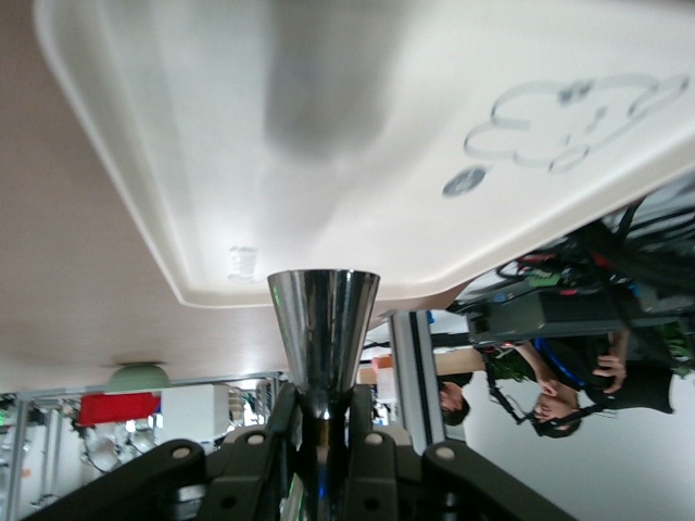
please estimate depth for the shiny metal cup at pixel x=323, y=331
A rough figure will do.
Depth: 13 centimeters.
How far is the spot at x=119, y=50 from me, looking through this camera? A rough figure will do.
Around 10 centimeters.
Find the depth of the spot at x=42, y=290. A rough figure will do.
Roughly 30 centimeters from the viewpoint.
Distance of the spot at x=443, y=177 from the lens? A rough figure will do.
That's 19 centimeters.
